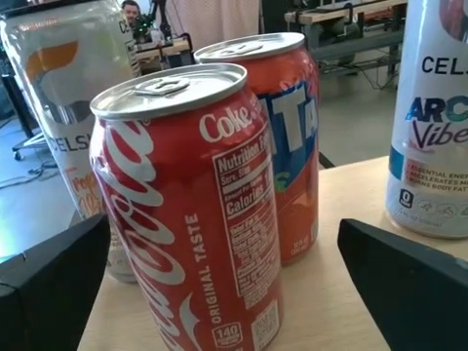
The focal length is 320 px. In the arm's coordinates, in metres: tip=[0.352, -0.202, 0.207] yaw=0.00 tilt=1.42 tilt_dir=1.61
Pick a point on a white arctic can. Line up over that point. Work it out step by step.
White arctic can: at (448, 160)
Going straight down, the gripper lands at: (232, 230)
Error right in the picture ≈ 0.112 m
Error up in the picture ≈ 0.058 m
Picture right, in the arm's axes = (cos(yaw), sin(yaw)) = (cos(0.00), sin(0.00)) = (1.000, 0.000)
Picture up, in the arm's axes = (-sin(yaw), cos(yaw)) = (0.000, 1.000)
Move = error right × picture right + error up × picture up = 0.112 × (1.000, 0.000) + 0.058 × (0.000, 1.000) = (0.112, 0.058) m
New position = tip + move = (0.352, -0.202) + (0.112, 0.058) = (0.464, -0.144) m
Distance to move = √(0.112² + 0.058²) = 0.126 m
Already lined up (within 0.02 m)? 0.126 ≥ 0.02, so no
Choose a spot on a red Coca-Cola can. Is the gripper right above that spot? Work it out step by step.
Red Coca-Cola can: at (181, 137)
Going straight down, the gripper lands at: (232, 230)
Error right in the picture ≈ -0.007 m
Error up in the picture ≈ -0.004 m
Picture right, in the arm's axes = (cos(yaw), sin(yaw)) = (cos(0.00), sin(0.00)) = (1.000, 0.000)
Picture up, in the arm's axes = (-sin(yaw), cos(yaw)) = (0.000, 1.000)
Move = error right × picture right + error up × picture up = -0.007 × (1.000, 0.000) + (-0.004) × (0.000, 1.000) = (-0.007, -0.004) m
New position = tip + move = (0.352, -0.202) + (-0.007, -0.004) = (0.345, -0.206) m
Distance to move = √((-0.007)² + (-0.004)²) = 0.008 m
Lined up (within 0.02 m)? 0.008 < 0.02, so yes
